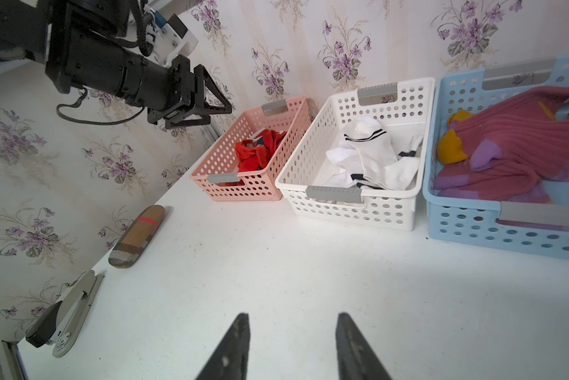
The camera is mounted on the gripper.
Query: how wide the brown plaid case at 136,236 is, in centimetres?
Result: 5.6 centimetres
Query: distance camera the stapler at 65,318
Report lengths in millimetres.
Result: 411 millimetres
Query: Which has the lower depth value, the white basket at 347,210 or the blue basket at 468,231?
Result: The blue basket
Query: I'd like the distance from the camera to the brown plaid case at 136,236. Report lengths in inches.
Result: 20.1 inches
